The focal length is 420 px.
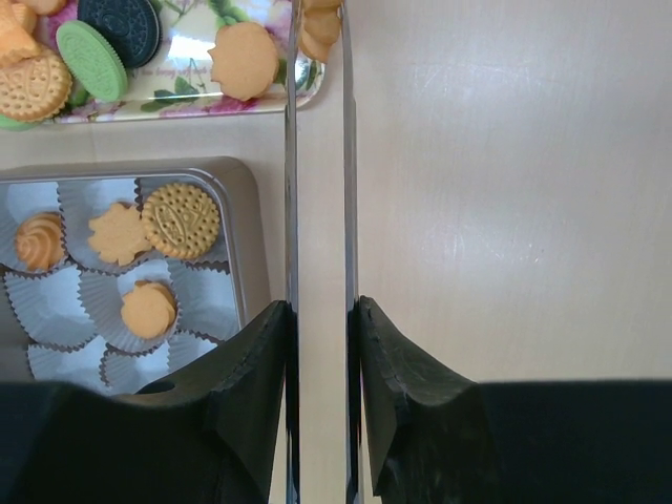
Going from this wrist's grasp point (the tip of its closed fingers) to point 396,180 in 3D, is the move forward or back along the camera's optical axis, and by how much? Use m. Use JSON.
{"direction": "forward", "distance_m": 0.118}

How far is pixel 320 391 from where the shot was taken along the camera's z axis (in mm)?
330

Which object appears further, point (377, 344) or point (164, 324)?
point (164, 324)

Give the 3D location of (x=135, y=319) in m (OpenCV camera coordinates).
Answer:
(-0.147, 0.047, 0.300)

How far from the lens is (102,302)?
0.968 ft

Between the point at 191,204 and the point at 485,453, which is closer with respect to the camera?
the point at 485,453

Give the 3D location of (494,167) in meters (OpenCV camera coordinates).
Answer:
(0.098, -0.055, 0.259)

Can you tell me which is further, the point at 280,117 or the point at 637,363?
the point at 637,363

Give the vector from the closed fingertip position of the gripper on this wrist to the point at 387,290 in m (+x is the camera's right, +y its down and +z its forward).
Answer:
(0.041, 0.006, 0.145)

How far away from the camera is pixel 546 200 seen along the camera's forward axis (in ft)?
0.862

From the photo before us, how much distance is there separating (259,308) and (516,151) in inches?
7.56

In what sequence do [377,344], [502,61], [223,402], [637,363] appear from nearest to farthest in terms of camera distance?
[223,402], [377,344], [502,61], [637,363]

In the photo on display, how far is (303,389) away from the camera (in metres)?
0.331

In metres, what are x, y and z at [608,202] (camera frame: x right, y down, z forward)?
(0.171, -0.034, 0.259)

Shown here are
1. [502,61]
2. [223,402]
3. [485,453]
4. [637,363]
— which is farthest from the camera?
[637,363]

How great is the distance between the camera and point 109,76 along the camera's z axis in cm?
23.4

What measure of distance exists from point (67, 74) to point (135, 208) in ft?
0.289

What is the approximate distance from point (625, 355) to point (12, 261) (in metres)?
0.441

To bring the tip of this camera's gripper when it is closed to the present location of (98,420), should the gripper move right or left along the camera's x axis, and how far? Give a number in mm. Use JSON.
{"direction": "left", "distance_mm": 16}

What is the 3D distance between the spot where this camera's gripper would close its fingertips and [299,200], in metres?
0.142

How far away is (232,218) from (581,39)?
220mm

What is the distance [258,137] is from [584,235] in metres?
0.220

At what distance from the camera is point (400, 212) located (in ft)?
0.901

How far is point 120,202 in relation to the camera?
0.933ft

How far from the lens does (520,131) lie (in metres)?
0.250

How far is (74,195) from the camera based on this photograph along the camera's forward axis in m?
0.270
